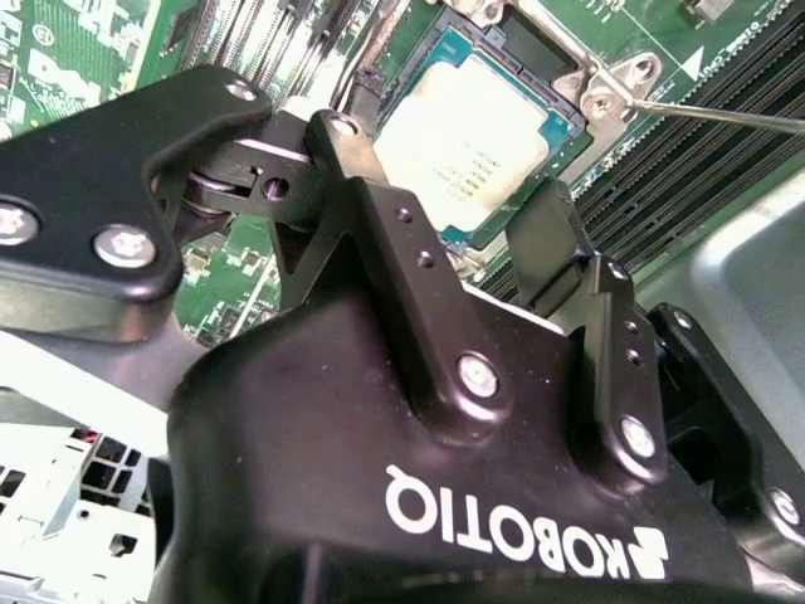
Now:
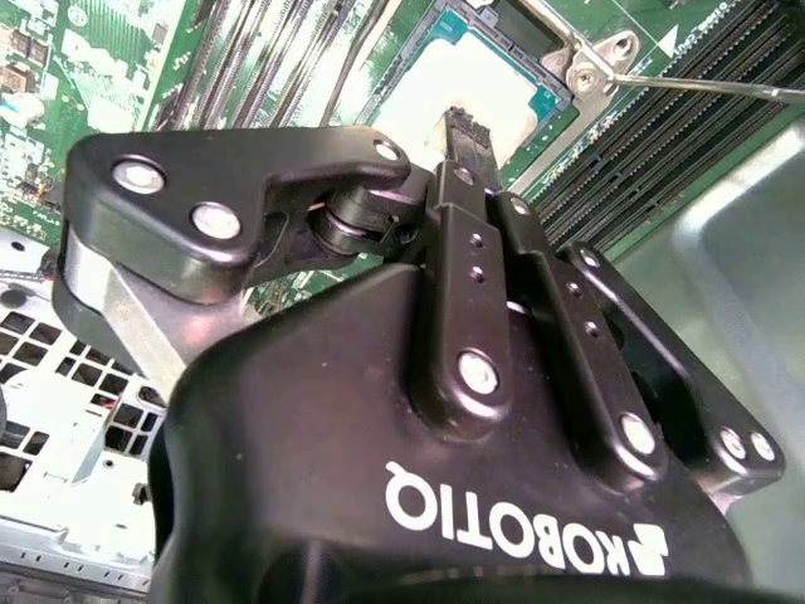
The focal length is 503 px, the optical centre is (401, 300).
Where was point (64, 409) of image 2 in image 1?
[42, 445]
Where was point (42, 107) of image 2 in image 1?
[9, 131]
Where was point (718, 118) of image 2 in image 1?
[744, 148]
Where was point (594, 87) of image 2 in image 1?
[610, 113]
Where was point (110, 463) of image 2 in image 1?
[85, 514]
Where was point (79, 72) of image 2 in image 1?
[48, 95]
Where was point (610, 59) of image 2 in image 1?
[629, 83]
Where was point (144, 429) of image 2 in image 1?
[128, 464]
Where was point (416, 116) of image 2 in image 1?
[416, 144]
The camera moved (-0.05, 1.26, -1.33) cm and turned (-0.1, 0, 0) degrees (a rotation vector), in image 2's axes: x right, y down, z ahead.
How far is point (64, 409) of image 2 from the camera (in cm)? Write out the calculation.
Same point in image 1: (42, 445)
Lens distortion: small
Without the rotation = (42, 445) rotated by (0.1, 0, 0) degrees = (42, 444)
Shift in y = 444 - 409 = 35 px
Pixels from centre = 444 - 300 = 144 px
Depth = (focal length · move down - pixels from centre · move ahead) / shift = (503 · 1.26 - 144 · (-1.33)) / 35 = (633.78 - (-191.52)) / 35 = 825.3 / 35 = 23.6 cm
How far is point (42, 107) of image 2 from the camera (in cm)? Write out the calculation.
Same point in image 1: (9, 131)
Lens distortion: small
Without the rotation = (9, 131) rotated by (0.1, 0, 0) degrees = (9, 130)
Shift in x = 9 - 42 = -33 px
Pixels from centre = 9 - 401 = -392 px
Depth = (focal length · move right - pixels from centre · move ahead) / shift = (503 · (-0.05) - (-392) · (-1.33)) / (-33) = (-25.15 - 521.36) / (-33) = -546.51 / (-33) = 16.6 cm
